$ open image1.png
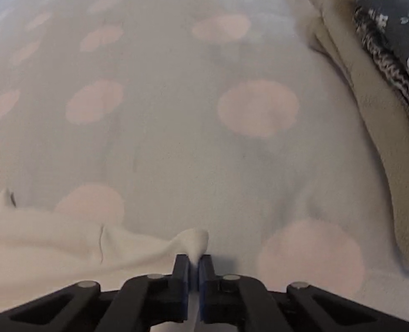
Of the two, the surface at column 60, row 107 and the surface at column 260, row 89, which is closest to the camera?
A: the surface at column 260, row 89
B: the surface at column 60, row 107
A
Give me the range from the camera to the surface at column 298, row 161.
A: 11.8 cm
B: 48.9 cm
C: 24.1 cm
C
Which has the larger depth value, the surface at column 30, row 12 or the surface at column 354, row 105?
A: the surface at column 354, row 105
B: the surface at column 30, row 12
B
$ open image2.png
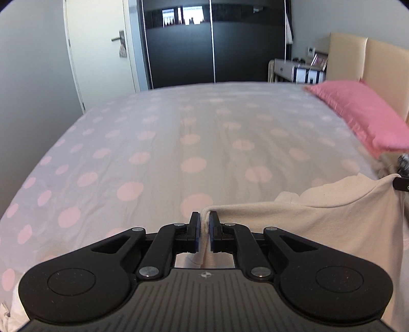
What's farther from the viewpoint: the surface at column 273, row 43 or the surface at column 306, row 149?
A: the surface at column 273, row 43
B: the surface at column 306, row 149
A
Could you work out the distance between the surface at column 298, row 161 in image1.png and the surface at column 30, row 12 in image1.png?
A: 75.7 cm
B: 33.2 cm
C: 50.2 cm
A
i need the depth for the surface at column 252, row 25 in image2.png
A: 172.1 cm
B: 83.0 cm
A
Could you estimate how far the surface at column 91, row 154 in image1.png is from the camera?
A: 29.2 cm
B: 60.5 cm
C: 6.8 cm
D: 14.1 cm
A
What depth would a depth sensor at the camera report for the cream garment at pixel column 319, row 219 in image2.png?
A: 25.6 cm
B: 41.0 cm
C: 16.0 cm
C
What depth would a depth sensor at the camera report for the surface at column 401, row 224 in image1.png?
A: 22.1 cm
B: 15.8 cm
B
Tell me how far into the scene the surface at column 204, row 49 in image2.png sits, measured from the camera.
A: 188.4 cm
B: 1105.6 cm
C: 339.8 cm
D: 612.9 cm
A
